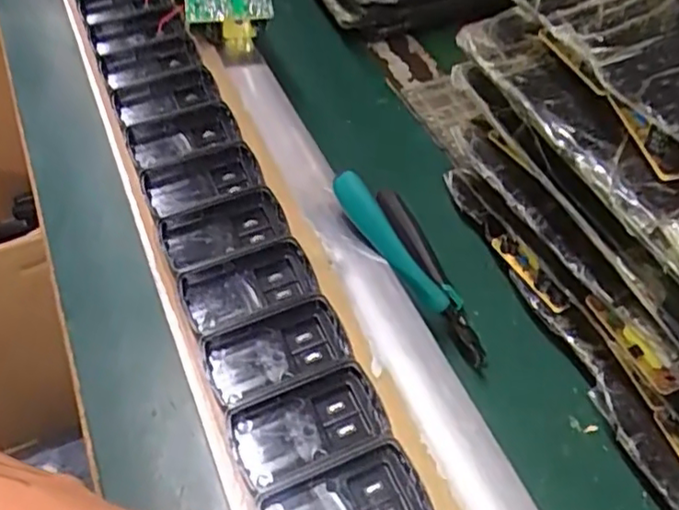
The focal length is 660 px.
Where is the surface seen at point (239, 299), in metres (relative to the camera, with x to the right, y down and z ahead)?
(-0.053, 0.024, 0.350)

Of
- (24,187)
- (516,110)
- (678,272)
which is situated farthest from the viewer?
(24,187)

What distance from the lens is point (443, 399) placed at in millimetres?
323

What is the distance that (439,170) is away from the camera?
0.477 metres

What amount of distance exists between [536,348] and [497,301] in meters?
0.038

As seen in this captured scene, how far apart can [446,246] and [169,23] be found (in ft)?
0.877

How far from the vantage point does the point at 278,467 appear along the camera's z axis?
299mm

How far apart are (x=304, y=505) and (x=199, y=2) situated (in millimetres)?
367

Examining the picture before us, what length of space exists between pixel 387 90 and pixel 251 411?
32.1 centimetres

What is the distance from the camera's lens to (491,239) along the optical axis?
425 millimetres

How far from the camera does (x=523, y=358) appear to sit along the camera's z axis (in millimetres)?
391

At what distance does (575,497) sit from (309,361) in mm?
159

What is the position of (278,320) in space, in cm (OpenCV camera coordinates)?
(-3.2, 3.4, 34.1)

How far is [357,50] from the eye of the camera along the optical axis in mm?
602

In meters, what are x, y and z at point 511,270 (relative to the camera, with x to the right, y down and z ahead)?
(0.108, 0.010, 0.411)

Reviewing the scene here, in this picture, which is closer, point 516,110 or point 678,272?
point 678,272

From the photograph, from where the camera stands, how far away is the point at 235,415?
1.005 ft

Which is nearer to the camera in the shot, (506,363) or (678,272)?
(678,272)

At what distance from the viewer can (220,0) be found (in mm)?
485

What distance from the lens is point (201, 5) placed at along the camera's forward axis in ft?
1.579

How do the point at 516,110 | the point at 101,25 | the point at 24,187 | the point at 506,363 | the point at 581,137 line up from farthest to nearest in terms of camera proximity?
the point at 24,187, the point at 101,25, the point at 506,363, the point at 516,110, the point at 581,137

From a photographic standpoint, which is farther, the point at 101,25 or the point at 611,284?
the point at 101,25

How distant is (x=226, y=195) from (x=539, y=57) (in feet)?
0.626
